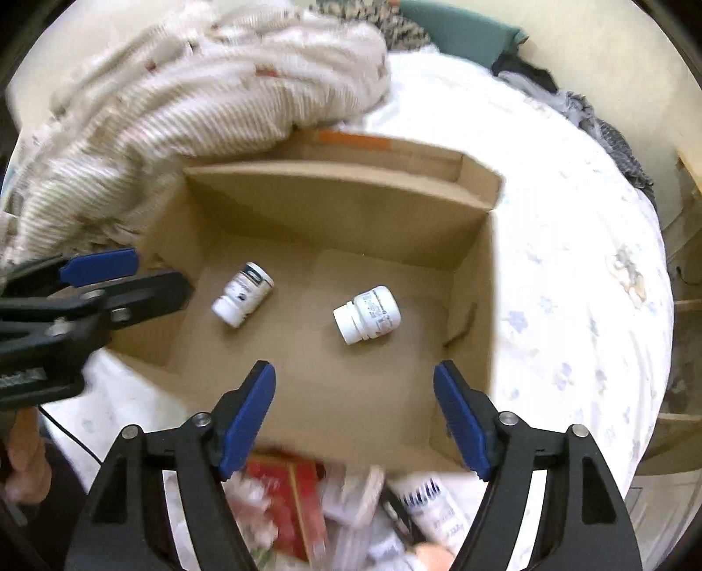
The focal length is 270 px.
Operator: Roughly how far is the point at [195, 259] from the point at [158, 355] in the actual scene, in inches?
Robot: It's about 4.6 in.
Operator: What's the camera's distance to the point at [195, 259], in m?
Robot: It's 0.268 m away.
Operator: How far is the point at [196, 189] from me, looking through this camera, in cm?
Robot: Close to 23.9 cm.
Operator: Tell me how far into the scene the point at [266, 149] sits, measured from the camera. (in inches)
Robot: About 11.7 in.
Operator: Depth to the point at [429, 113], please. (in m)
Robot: About 0.476 m.
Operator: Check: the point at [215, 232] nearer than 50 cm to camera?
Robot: Yes.
